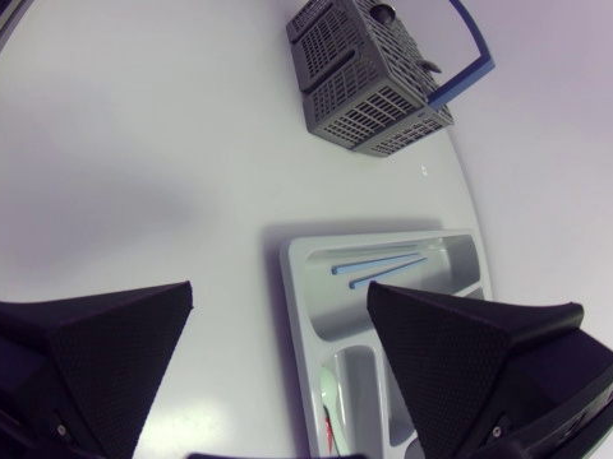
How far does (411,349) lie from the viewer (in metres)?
0.075

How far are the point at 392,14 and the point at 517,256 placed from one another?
0.610m

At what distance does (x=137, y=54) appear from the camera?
19.9cm

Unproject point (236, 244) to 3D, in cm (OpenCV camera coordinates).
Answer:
(-5.4, 1.2, 22.1)

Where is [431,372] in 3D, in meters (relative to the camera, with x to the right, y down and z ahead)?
(0.033, 0.038, 0.065)

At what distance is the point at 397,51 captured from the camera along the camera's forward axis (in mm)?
263

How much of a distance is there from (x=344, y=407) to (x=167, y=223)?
223 millimetres

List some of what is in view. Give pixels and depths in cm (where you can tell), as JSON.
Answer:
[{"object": "organizer", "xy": [308, 276]}, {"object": "basket", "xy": [365, 77], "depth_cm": 24.6}]

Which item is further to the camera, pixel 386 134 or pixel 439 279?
pixel 439 279

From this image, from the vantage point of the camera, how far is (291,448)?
7.74 inches

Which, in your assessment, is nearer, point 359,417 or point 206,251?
point 206,251

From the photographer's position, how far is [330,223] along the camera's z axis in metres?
0.293

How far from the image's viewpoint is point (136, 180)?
0.590 ft

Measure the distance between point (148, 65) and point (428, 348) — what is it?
0.936 feet

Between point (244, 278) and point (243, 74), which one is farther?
point (243, 74)

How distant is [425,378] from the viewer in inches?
2.64

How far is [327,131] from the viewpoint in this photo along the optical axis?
0.309 m

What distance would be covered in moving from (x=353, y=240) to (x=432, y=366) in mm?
183
